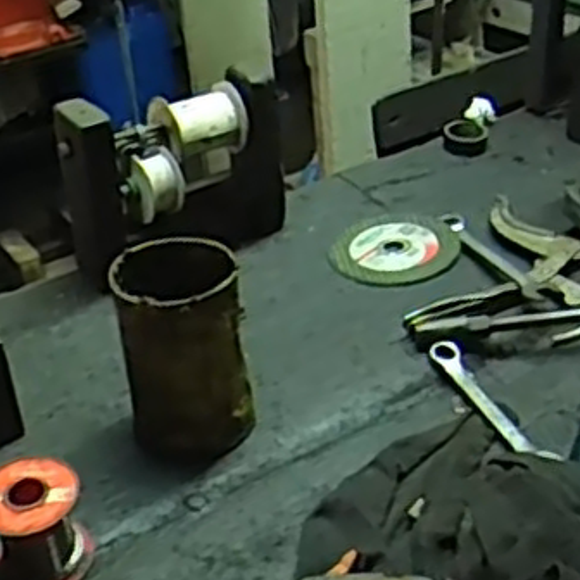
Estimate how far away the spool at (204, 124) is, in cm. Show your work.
Opposite edges: (146, 120), (249, 121)
Physical span ~ 7.7 cm
Span in the image = sqrt((249 - 146)**2 + (121 - 120)**2) = 103 px
Focal length ~ 1040 px
Distance from the camera = focal length * physical span / span in the image = 1040 * 7.7 / 103 = 77.7 cm
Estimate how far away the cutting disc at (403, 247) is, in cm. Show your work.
Opposite edges: (329, 253), (460, 253)
Physical span ~ 10.4 cm
Span in the image = 460 - 329 = 131 px
Distance from the camera = focal length * physical span / span in the image = 1040 * 10.4 / 131 = 82.6 cm
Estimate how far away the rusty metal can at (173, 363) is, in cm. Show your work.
Opposite edges: (168, 237), (195, 464)
Physical span ~ 13.6 cm
Span in the image = sqrt((195 - 168)**2 + (464 - 237)**2) = 229 px
Distance from the camera = focal length * physical span / span in the image = 1040 * 13.6 / 229 = 61.8 cm
